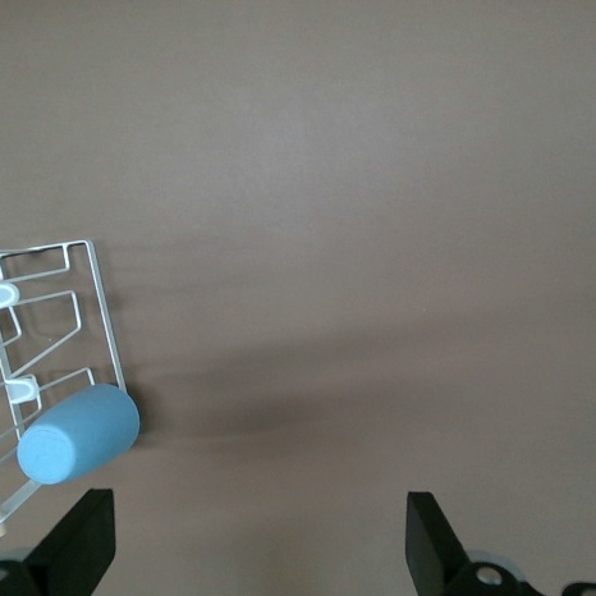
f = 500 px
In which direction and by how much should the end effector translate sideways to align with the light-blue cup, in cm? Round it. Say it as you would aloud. eighteen centimetres to the left
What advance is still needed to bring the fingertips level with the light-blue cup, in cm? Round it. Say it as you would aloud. twenty-five centimetres
